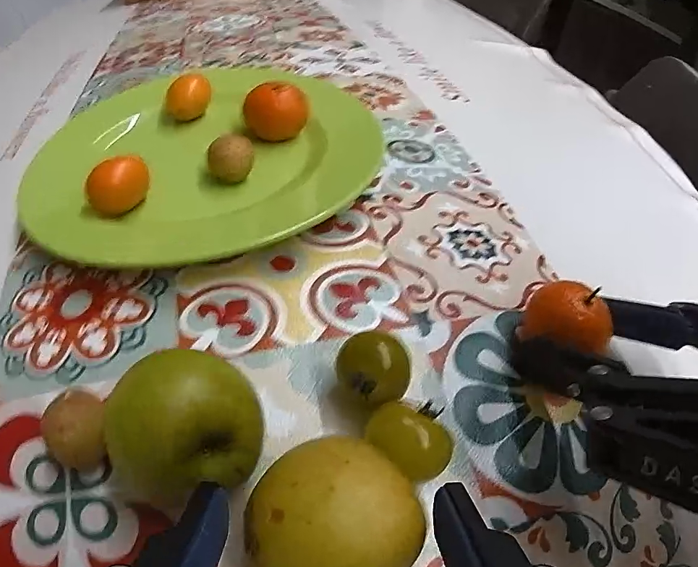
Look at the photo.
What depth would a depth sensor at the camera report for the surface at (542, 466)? 15.0 cm.
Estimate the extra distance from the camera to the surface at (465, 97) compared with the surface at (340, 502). It's 28.0 cm farther away.
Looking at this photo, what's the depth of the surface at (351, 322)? Close to 18.5 cm.
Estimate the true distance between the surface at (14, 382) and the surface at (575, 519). About 23.9 cm apart.
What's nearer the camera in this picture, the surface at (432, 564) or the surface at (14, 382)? The surface at (432, 564).
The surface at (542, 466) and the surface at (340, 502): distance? My estimate is 9.9 cm.
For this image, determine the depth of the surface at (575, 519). That's 13.6 cm.
